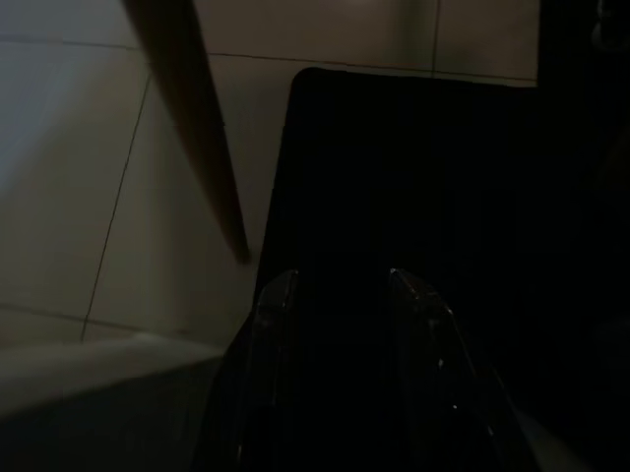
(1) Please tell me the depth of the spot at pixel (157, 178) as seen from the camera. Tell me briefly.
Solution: Around 78.8 centimetres.
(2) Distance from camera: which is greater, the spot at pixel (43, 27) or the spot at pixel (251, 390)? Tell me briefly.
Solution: That's the spot at pixel (43, 27).
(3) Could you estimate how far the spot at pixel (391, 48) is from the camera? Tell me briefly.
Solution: 83.7 centimetres, roughly.
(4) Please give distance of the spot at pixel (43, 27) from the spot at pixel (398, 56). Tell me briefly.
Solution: Best guess: 78.3 centimetres.
